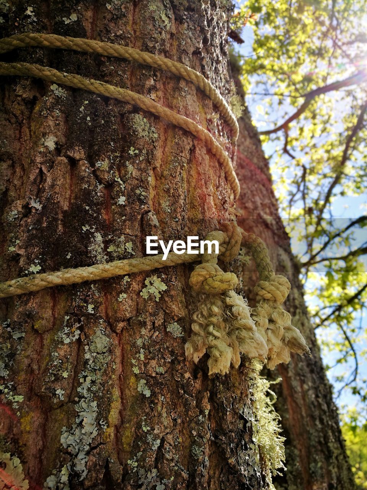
how long is the rope knot at (211, 279) actually, not in the image
Options: 9 centimeters | 5 centimeters
5 centimeters

What's the range from the camera to the rope knot at (211, 279)?
Options: 6 centimeters | 12 centimeters | 48 centimeters | 24 centimeters
48 centimeters

Give me the range from the camera to the rope tassel at (235, 315).
Options: 100 centimeters | 208 centimeters | 48 centimeters | 432 centimeters
48 centimeters

